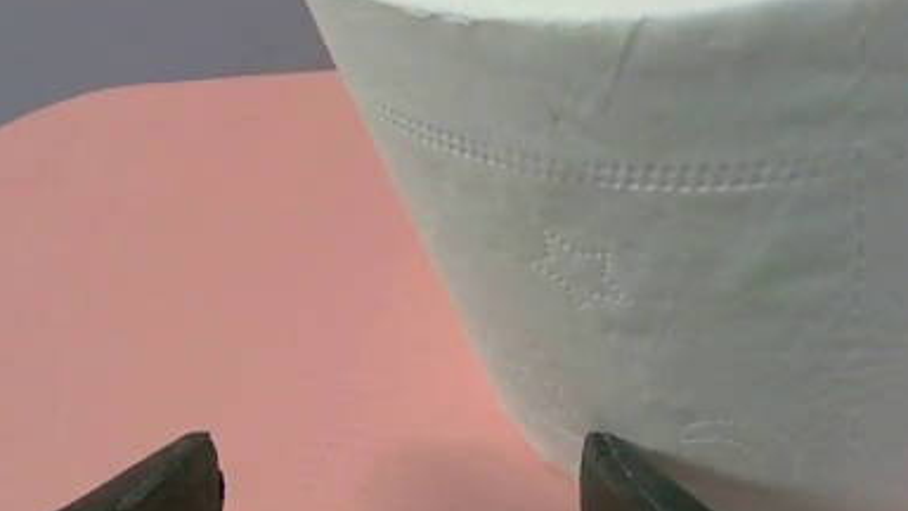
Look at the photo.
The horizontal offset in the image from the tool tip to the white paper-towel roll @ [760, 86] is 34 millimeters to the right.
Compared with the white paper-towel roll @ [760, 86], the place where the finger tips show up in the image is lower.
